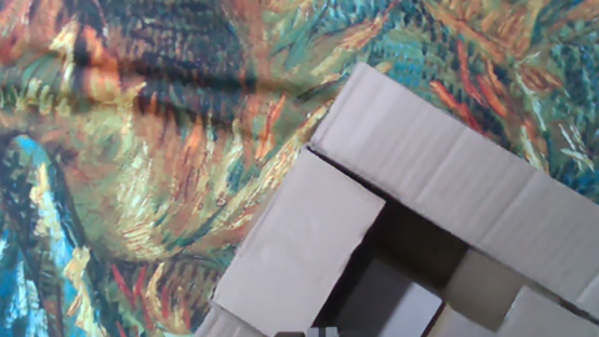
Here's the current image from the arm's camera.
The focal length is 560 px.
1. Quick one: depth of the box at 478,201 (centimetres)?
~30.9 centimetres
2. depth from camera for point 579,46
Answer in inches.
~17.6 inches
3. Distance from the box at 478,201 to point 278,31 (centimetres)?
~23.0 centimetres
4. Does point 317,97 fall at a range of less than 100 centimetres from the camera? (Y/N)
Y
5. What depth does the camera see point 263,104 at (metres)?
~0.451 metres
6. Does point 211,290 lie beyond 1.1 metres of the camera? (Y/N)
N
